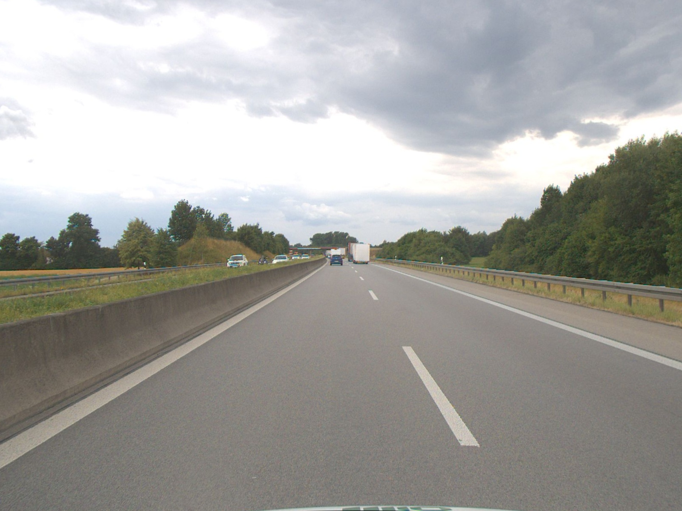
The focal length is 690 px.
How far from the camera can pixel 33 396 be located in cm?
659

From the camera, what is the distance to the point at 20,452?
5.32 m

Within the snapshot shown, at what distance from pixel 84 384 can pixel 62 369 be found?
32 centimetres

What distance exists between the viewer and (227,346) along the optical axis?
11282mm

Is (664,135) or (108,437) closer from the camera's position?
(108,437)

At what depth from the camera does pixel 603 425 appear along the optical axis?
6075 millimetres

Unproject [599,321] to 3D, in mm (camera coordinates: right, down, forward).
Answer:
(5848, 1434, 15412)

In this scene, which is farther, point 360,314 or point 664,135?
point 664,135

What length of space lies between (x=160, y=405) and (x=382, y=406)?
87.6 inches

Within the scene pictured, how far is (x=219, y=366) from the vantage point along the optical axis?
30.6ft

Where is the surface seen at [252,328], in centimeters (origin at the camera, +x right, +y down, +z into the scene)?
(-179, 141, 1401)

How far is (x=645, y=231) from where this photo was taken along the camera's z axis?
6785 centimetres

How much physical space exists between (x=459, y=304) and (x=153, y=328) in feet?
38.7

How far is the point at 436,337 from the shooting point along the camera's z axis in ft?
40.9

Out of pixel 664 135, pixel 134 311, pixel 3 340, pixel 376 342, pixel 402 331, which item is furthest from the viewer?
pixel 664 135

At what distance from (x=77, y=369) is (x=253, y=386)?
6.48 ft

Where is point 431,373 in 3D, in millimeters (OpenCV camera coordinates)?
(1149, 1438, 8753)

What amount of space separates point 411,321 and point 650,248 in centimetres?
6002

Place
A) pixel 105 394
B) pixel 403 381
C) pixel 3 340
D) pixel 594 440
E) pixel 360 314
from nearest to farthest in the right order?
pixel 594 440 → pixel 3 340 → pixel 105 394 → pixel 403 381 → pixel 360 314

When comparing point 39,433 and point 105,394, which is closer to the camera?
point 39,433

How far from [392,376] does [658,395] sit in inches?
119

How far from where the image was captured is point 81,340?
814 centimetres

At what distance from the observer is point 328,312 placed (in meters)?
17.8
